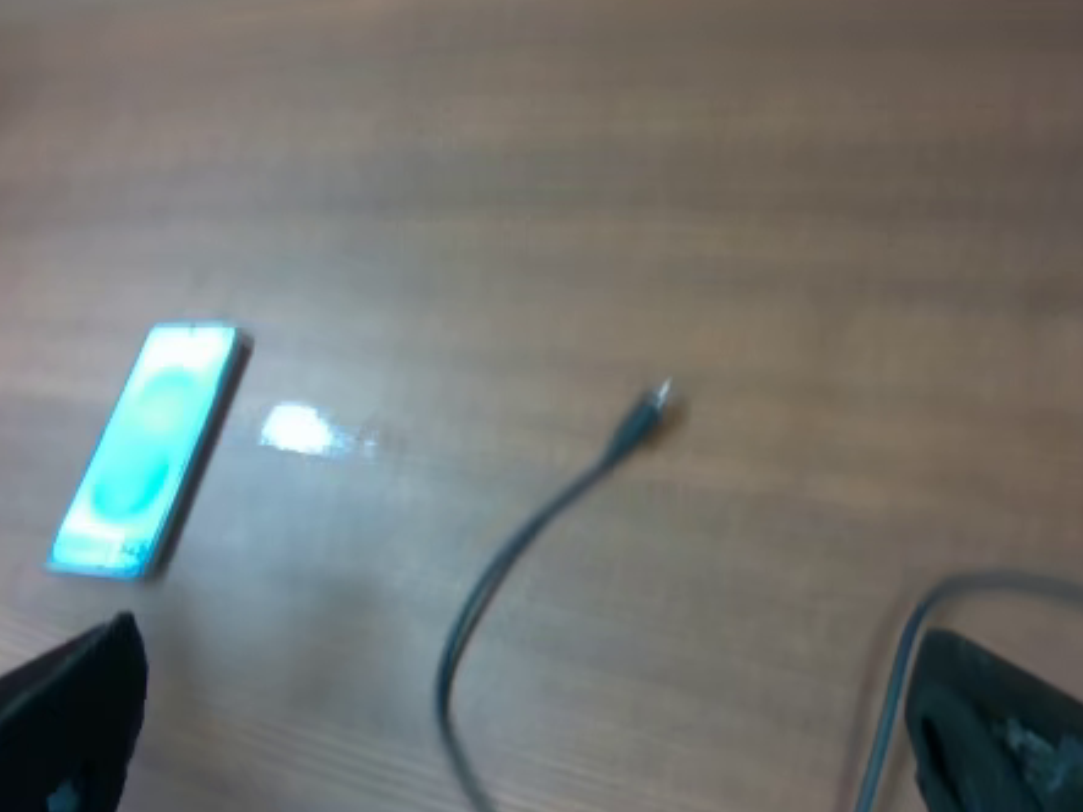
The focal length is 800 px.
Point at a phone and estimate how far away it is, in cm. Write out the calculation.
Pixel: (130, 502)
Endpoints: (97, 575), (212, 324)
Span in the image = √((212 - 97)² + (575 - 324)²) = 276 px
Actual span ≈ 14.7 cm
Distance from the camera = focal length · actual span / span in the image = 800 · 14.7 / 276 = 42.6 cm
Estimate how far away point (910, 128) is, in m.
0.398
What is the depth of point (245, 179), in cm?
53.4
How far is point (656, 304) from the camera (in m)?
0.387
